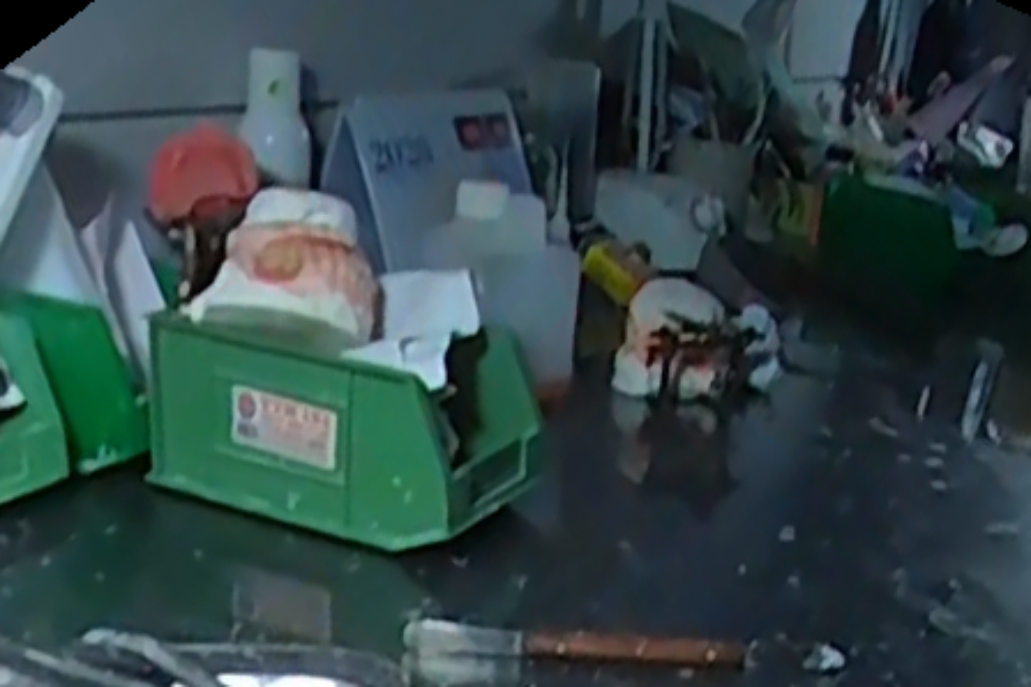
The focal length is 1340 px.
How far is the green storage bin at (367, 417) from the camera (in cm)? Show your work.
Opposite edges: (149, 425), (539, 444)
Real size: about 19.2 cm
Size in the image = sqrt((539 - 149)^2 + (444 - 425)^2) = 390 px
Distance from the camera = focal length * real size / size in the image = 1340 * 19.2 / 390 = 66.0 cm
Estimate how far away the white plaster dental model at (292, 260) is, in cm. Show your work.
Opposite edges: (182, 308), (379, 307)
Real size: about 9.3 cm
Size in the image = sqrt((379 - 182)^2 + (308 - 307)^2) = 197 px
Distance from the camera = focal length * real size / size in the image = 1340 * 9.3 / 197 = 63.3 cm
